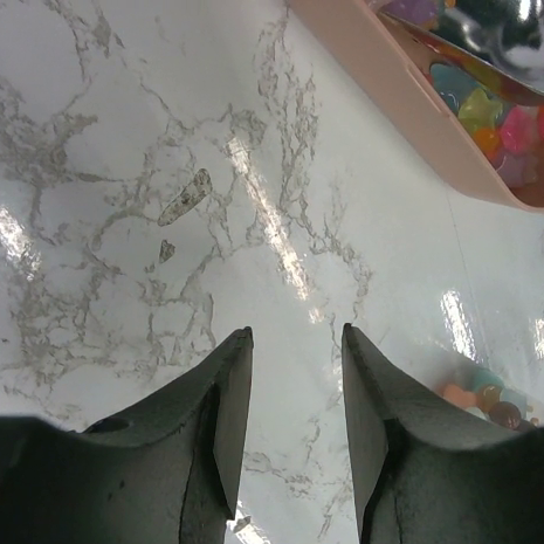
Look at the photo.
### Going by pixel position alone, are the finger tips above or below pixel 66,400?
above

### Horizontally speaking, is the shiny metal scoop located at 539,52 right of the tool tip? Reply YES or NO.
YES

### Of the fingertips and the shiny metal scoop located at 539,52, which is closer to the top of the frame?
the shiny metal scoop located at 539,52

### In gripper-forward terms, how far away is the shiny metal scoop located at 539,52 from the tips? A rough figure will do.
3 inches

